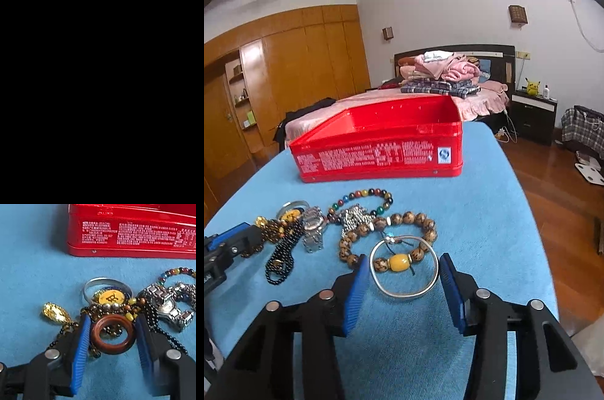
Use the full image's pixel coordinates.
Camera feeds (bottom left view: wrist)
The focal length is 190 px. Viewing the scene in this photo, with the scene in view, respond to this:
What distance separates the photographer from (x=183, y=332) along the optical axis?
0.520 feet

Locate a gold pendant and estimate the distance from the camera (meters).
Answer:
(54, 314), 0.156 meters

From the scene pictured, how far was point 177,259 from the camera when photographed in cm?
24.7

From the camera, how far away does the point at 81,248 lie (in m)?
0.223

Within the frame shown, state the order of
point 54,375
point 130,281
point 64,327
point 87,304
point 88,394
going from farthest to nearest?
point 130,281, point 87,304, point 64,327, point 88,394, point 54,375

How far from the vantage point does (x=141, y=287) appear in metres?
0.199

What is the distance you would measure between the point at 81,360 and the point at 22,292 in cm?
11.9

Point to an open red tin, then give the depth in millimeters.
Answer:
[142, 236], 217 millimeters

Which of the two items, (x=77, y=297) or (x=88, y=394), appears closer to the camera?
(x=88, y=394)

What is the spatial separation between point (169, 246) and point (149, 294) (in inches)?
3.91

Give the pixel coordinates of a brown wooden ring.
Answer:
[113, 346]

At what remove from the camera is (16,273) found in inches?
7.84

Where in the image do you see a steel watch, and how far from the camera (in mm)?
[168, 306], 170 mm

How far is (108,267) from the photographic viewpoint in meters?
0.221

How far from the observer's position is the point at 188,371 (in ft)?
0.214

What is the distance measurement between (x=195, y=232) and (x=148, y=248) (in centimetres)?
7.3

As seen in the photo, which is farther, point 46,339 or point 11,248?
point 11,248

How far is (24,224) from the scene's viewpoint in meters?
0.293

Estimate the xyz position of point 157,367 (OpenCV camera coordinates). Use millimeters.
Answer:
(25, 29, 75)

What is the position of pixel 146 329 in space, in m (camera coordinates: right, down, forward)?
(0.026, 0.016, 0.102)
